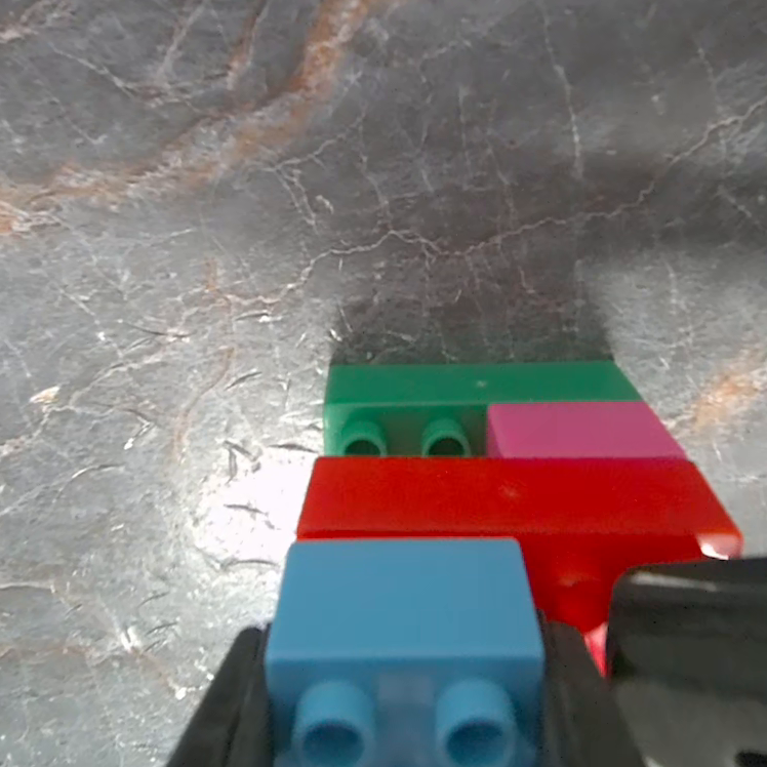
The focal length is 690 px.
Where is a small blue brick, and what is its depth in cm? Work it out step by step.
Location: (404, 649)
Endpoints: (272, 713), (538, 708)
Size in the image = sqrt((538 - 272)**2 + (713 - 708)**2) = 266 px
Physical size ~ 3.1 cm
Distance from the camera = focal length * physical size / size in the image = 690 * 3.1 / 266 = 8.0 cm
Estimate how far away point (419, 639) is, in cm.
7.9
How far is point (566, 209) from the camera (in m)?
0.142
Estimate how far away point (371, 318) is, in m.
0.147
